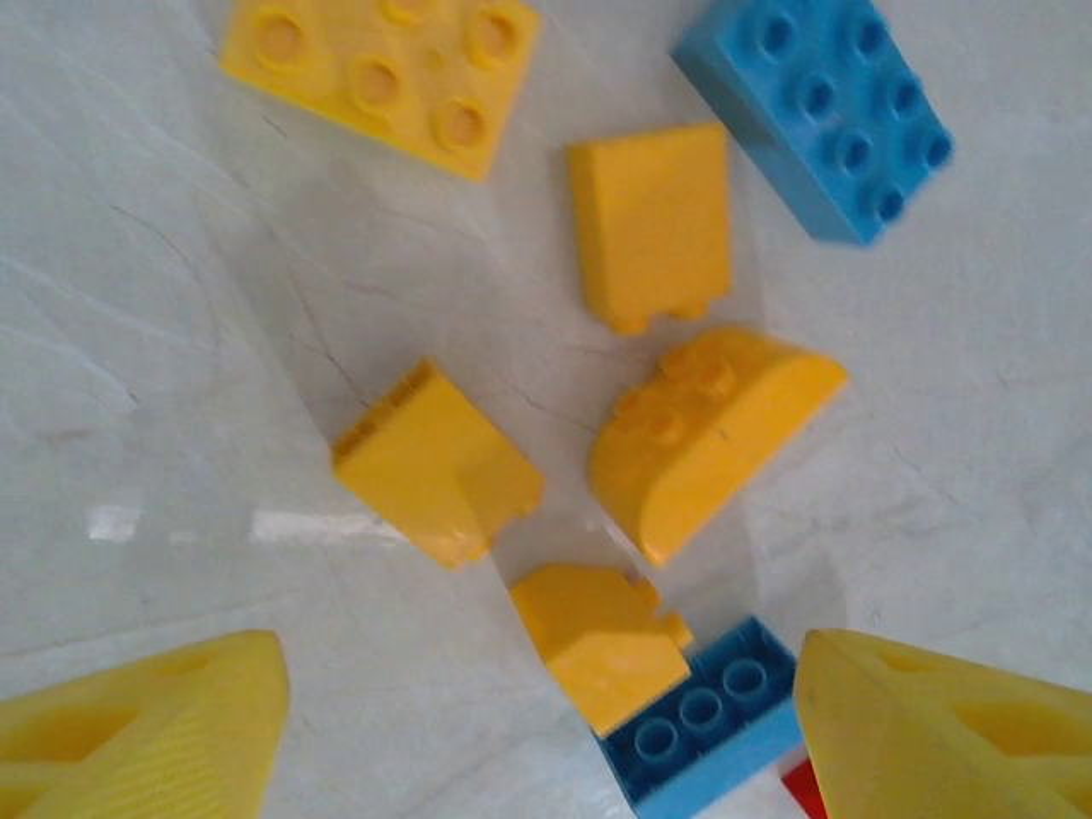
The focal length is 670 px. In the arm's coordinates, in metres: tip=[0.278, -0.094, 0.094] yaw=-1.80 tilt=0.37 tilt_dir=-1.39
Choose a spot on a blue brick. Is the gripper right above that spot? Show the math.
Blue brick: pixel (708, 726)
Spot straight below the gripper: (445, 489)
Error right in the picture ≈ 0.072 m
Error up in the picture ≈ -0.083 m
Picture right, in the arm's axes = (cos(yaw), sin(yaw)) = (cos(-1.80), sin(-1.80)) = (-0.227, -0.974)
Picture up, in the arm's axes = (-sin(yaw), cos(yaw)) = (0.974, -0.227)
Move = error right · picture right + error up · picture up = 0.072 · (-0.227, -0.974) + (-0.083) · (0.974, -0.227) = (-0.097, -0.051) m
Target = tip + move = (0.278, -0.094) + (-0.097, -0.051) = (0.181, -0.145) m
Length of the move = √((-0.097)² + (-0.051)²) = 0.110 m
Lined up (within 0.02 m)? 0.110 ≥ 0.02, so no
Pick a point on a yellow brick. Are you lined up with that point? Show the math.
Yellow brick: pixel (598, 640)
Spot straight below the gripper: (445, 489)
Error right in the picture ≈ 0.031 m
Error up in the picture ≈ -0.037 m
Picture right, in the arm's axes = (cos(yaw), sin(yaw)) = (cos(-1.80), sin(-1.80)) = (-0.227, -0.974)
Picture up, in the arm's axes = (-sin(yaw), cos(yaw)) = (0.974, -0.227)
Move = error right · picture right + error up · picture up = 0.031 · (-0.227, -0.974) + (-0.037) · (0.974, -0.227) = (-0.043, -0.022) m
Target = tip + move = (0.278, -0.094) + (-0.043, -0.022) = (0.235, -0.116) m
Length of the move = √((-0.043)² + (-0.022)²) = 0.048 m
Lined up (within 0.02 m)? 0.048 ≥ 0.02, so no
